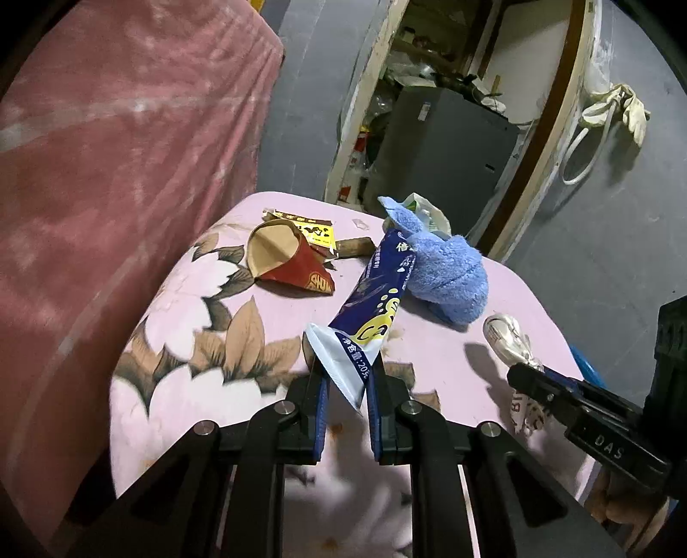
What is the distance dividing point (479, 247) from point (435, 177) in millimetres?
370

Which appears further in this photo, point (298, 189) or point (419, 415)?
point (298, 189)

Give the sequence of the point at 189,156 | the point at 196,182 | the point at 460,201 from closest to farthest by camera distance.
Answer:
1. the point at 189,156
2. the point at 196,182
3. the point at 460,201

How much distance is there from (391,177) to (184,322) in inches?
50.83

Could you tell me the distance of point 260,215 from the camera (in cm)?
26.4

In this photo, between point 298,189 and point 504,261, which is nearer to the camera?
point 298,189

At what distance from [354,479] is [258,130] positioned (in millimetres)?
564

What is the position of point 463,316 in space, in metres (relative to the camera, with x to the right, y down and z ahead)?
(0.099, 0.023, 0.205)

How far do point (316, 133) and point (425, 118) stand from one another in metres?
0.62

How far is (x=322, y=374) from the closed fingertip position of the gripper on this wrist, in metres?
0.04

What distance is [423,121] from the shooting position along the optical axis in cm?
95.2

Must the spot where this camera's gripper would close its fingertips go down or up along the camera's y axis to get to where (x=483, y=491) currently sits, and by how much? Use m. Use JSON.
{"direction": "down", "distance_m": 0.018}

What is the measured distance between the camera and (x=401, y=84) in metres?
1.30

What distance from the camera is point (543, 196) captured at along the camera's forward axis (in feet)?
2.45

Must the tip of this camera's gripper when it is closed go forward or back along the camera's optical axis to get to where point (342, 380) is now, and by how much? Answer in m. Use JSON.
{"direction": "back", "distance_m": 0.037}

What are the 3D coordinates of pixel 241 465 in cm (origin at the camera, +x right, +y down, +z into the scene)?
(-2.5, 4.3, 5.0)

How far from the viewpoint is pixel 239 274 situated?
0.18 meters

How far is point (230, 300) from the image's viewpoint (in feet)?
0.54

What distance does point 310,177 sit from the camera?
0.69m

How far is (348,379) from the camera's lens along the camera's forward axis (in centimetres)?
9.5

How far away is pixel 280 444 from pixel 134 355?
10.8 centimetres

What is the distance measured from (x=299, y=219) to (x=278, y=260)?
78mm

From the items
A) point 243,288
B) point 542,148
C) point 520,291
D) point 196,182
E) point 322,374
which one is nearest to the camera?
point 322,374

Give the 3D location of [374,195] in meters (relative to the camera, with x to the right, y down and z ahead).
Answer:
(0.169, -0.539, 1.437)

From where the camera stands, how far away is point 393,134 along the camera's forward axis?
4.079 ft

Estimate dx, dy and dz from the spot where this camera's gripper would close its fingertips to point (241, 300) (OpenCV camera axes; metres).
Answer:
(-0.069, -0.027, 0.036)

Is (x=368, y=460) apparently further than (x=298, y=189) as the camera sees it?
No
